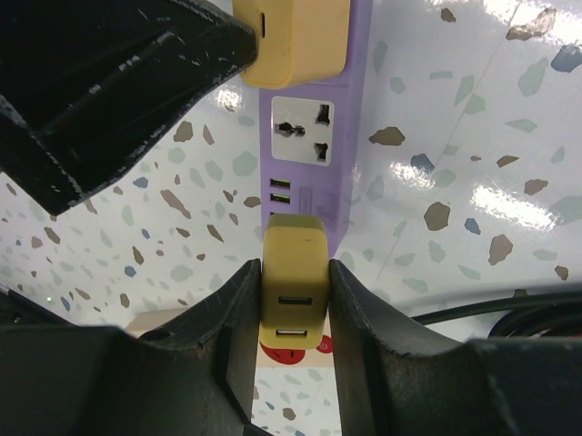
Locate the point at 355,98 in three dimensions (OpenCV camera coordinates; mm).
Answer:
(29, -63, 180)

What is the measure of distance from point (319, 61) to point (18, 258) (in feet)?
1.435

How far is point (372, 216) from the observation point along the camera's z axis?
0.753 feet

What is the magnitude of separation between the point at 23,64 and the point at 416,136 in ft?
0.573

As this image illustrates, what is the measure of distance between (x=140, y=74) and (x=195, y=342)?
78mm

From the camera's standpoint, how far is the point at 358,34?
6.18 inches

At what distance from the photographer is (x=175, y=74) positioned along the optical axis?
0.356 feet

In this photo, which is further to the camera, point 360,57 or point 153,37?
point 360,57

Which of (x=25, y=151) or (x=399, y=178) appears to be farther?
(x=399, y=178)

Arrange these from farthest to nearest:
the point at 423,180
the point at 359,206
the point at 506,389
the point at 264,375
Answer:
the point at 264,375 > the point at 359,206 > the point at 423,180 > the point at 506,389

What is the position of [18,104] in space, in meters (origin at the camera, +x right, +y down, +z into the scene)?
(-0.064, -0.028, 0.081)

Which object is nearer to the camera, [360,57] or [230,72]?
[230,72]

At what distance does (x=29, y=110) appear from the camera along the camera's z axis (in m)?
0.083

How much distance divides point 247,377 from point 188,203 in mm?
208

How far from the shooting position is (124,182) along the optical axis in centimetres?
29.2

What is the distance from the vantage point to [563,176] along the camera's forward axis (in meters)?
0.182

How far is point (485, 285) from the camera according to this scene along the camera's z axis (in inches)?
8.82

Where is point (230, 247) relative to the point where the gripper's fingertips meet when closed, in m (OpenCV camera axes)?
(-0.052, 0.001, 0.134)

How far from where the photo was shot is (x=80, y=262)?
365mm

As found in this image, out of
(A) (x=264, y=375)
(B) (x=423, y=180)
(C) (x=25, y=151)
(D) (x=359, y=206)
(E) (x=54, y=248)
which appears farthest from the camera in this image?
(E) (x=54, y=248)

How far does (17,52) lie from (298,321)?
0.377 feet

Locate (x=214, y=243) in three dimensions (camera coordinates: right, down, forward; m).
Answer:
(-0.067, 0.016, 0.287)

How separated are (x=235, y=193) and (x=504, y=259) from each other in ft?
0.588

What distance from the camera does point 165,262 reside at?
318 mm

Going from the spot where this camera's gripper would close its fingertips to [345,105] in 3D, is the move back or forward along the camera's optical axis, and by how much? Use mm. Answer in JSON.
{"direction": "forward", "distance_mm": 24}

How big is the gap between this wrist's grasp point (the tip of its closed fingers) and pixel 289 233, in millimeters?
15

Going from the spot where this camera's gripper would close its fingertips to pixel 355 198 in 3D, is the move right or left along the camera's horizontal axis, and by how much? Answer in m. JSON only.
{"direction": "right", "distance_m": 0.038}
